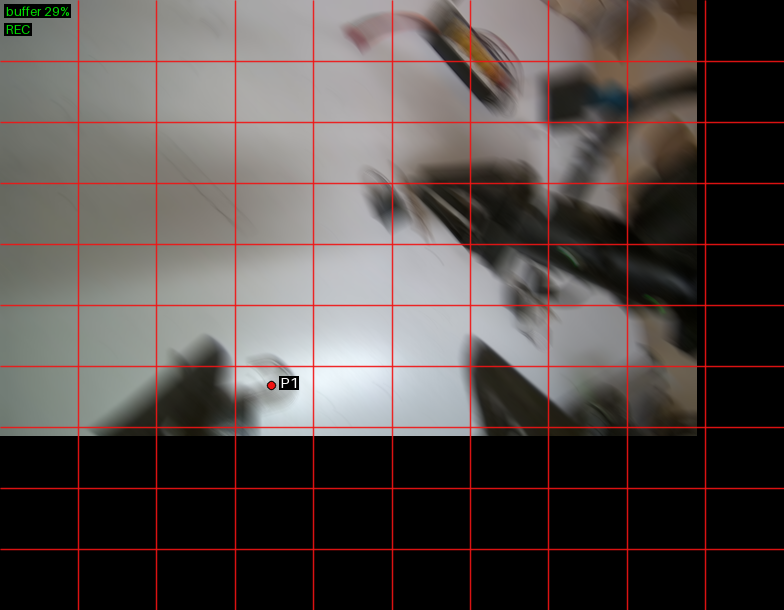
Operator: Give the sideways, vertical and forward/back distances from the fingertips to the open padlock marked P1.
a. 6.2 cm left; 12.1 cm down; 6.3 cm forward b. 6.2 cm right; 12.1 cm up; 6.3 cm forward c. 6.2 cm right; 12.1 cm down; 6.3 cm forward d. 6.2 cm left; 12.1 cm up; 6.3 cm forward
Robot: a. 6.2 cm left; 12.1 cm down; 6.3 cm forward
